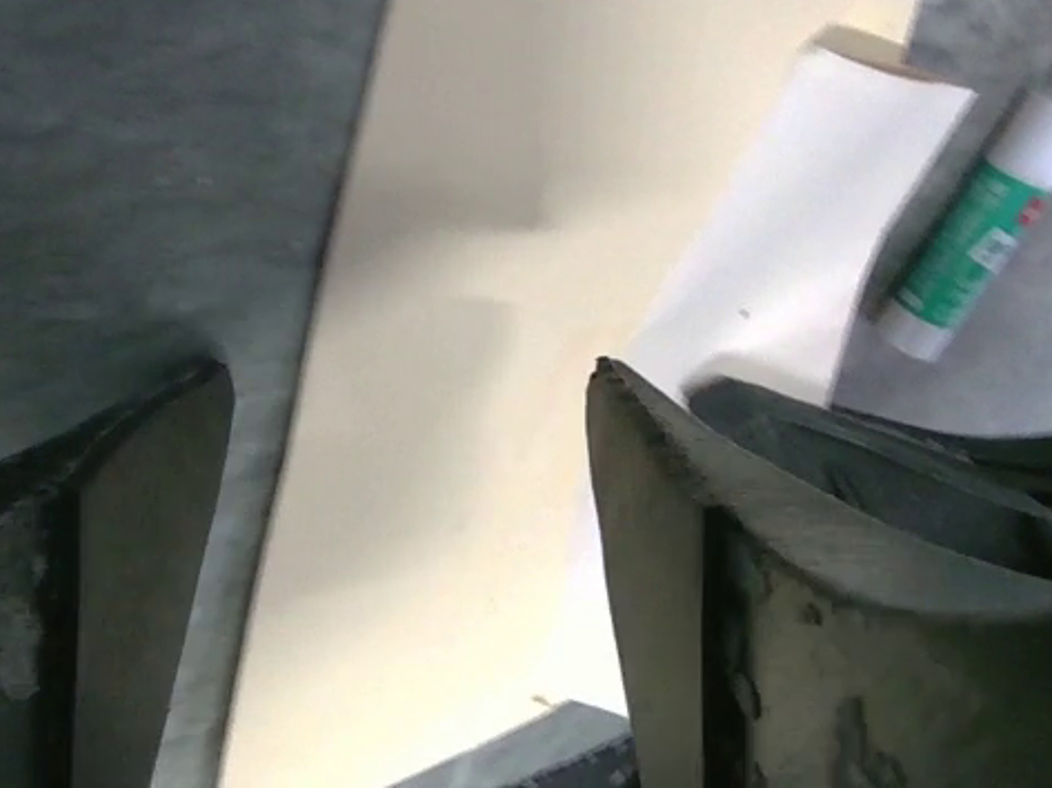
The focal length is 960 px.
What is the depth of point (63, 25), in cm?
10.7
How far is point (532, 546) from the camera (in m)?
0.24
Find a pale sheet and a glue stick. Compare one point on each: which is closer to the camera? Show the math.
Pale sheet: pixel (581, 58), depth ≈ 15.7 cm
Glue stick: pixel (1039, 148), depth ≈ 25.5 cm
Comparison: 15.7 < 25.5
Closer to the camera: pale sheet
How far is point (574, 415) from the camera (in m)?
0.22
